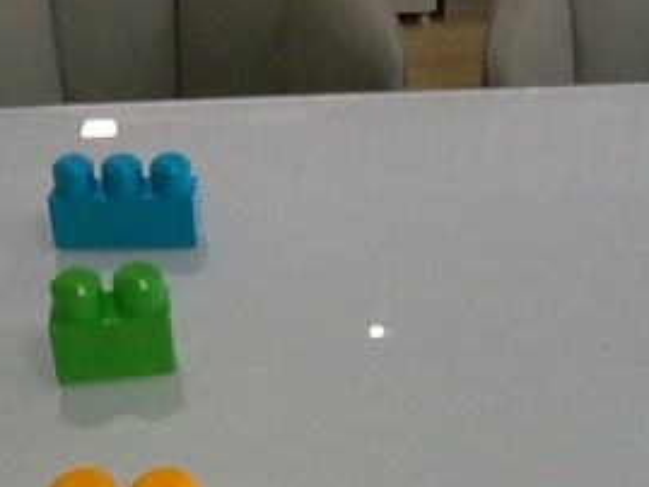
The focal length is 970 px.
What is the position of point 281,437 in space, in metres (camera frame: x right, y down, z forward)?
(-0.022, 0.097, 0.482)

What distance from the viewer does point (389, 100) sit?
87.4 centimetres

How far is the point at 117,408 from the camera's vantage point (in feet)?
1.64

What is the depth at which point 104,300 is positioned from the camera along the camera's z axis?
50.6cm

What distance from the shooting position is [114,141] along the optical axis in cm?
80.1

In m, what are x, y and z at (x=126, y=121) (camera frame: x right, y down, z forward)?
(-0.174, -0.107, 0.836)

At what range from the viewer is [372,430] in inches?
19.25

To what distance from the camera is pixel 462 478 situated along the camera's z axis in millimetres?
459

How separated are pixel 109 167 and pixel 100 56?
1.579 feet

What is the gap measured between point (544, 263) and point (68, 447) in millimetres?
323

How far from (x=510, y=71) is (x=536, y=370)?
49.1 cm

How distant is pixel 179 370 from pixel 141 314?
0.155ft

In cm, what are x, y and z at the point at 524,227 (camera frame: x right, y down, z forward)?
(13.7, -1.1, 67.3)

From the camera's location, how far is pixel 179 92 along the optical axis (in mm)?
1080

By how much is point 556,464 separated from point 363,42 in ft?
1.89

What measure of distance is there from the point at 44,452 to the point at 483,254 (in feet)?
1.02

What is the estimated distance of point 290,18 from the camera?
1.00 m

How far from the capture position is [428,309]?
0.58 m
